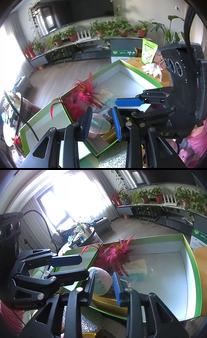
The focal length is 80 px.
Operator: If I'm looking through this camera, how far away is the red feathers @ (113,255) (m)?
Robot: 0.22 m.
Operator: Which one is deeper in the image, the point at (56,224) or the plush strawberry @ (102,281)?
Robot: The point at (56,224).
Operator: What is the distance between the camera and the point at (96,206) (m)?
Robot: 2.21 m.
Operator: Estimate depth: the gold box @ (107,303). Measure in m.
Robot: 0.14 m.
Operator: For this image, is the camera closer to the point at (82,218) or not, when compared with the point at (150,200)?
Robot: Nope.
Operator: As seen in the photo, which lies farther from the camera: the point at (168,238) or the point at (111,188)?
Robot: The point at (111,188).
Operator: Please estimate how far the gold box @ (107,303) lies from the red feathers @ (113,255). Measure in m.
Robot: 0.13 m.
